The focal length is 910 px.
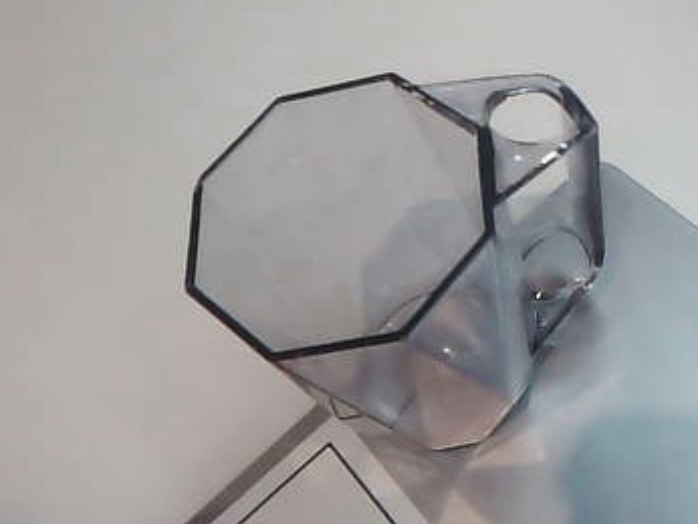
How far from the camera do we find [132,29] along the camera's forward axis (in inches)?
18.59

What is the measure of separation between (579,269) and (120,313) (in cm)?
19.3

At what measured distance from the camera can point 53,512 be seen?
0.357 metres

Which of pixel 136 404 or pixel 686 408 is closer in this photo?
pixel 686 408

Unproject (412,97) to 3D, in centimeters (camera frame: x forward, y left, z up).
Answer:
(23.4, -1.6, 4.2)

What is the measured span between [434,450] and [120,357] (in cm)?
14.9

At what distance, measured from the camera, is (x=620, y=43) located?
371 mm

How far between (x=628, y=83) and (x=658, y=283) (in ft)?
0.338

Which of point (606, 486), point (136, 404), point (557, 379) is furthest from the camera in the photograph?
point (136, 404)

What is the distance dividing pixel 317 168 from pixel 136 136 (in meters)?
0.211

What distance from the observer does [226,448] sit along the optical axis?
1.130ft

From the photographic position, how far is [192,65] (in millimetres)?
447

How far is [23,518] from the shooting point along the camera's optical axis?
1.179ft

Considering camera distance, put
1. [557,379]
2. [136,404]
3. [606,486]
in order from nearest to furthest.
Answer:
[606,486]
[557,379]
[136,404]

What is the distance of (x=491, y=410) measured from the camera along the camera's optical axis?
0.863 feet

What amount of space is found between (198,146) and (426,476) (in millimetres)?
199

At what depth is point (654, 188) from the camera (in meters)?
0.334

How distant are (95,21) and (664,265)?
32.4 centimetres

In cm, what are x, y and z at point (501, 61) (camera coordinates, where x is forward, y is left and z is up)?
(38.7, -6.5, 8.6)

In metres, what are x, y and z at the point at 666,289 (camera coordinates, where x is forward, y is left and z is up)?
(0.293, -0.104, -0.009)

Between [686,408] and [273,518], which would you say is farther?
[273,518]

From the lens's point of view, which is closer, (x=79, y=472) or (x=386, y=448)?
(x=386, y=448)

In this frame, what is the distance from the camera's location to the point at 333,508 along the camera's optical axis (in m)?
0.297
